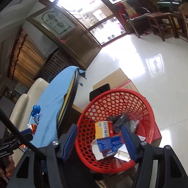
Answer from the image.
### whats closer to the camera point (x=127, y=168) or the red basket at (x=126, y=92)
Point (x=127, y=168)

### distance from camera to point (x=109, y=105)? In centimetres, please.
31.9 cm

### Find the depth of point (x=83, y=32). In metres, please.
1.944 m

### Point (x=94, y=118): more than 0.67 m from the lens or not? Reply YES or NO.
NO

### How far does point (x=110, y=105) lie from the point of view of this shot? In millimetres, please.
318 mm

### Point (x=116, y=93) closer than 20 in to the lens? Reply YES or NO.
YES

